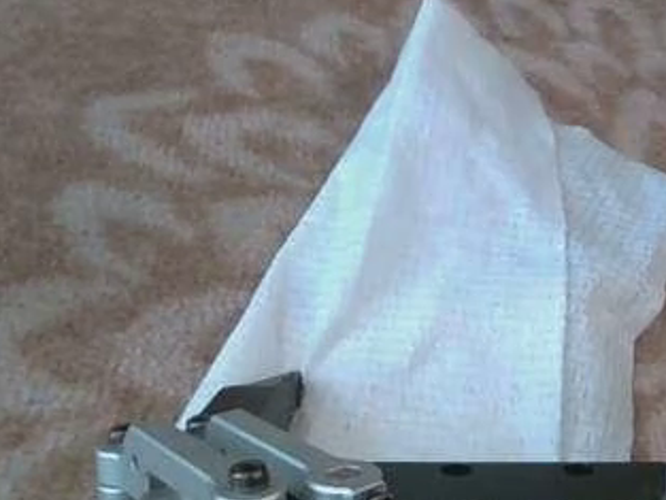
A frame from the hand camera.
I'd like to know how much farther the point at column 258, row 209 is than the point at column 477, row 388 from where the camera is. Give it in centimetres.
Estimated 5.3 cm.

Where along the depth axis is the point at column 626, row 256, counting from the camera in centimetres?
Its depth is about 25.5 cm.

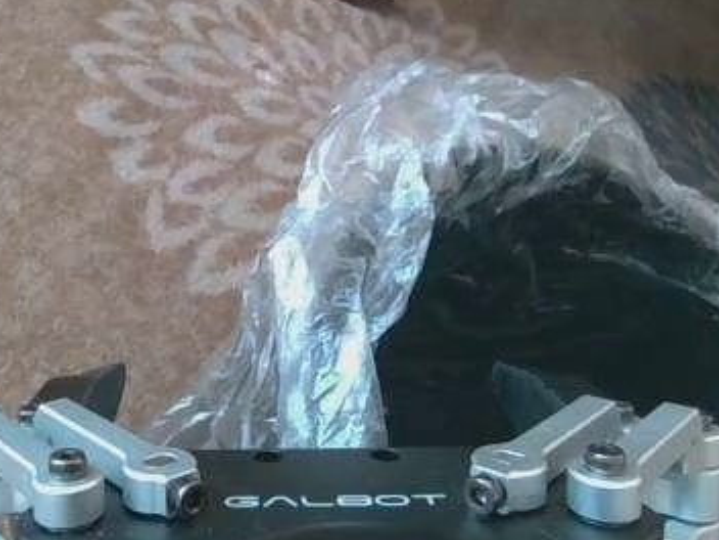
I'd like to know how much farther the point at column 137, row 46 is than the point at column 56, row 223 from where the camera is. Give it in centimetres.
Estimated 10.4 cm.

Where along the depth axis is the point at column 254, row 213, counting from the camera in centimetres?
Its depth is about 54.0 cm.

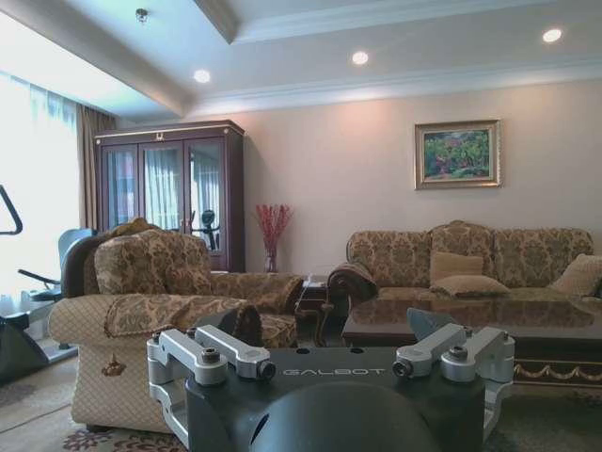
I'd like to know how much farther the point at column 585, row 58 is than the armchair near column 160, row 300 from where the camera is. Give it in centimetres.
Estimated 176.2 cm.

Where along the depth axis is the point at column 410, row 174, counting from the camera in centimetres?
Its depth is about 367.7 cm.

